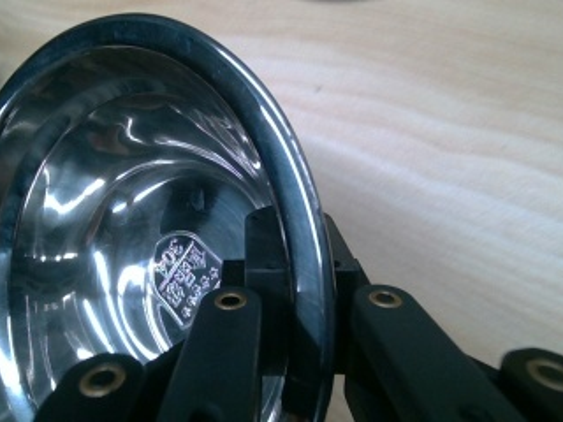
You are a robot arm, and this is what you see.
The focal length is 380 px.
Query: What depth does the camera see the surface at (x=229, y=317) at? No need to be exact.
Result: Looks like 7 centimetres.
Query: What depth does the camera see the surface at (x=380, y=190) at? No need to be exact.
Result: Looks like 18 centimetres.
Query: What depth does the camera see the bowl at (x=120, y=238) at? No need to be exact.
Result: Looks like 17 centimetres.
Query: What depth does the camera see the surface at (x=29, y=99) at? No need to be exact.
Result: Looks like 13 centimetres.
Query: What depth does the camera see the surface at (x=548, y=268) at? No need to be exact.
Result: Looks like 16 centimetres.
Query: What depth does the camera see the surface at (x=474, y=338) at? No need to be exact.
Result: Looks like 15 centimetres.
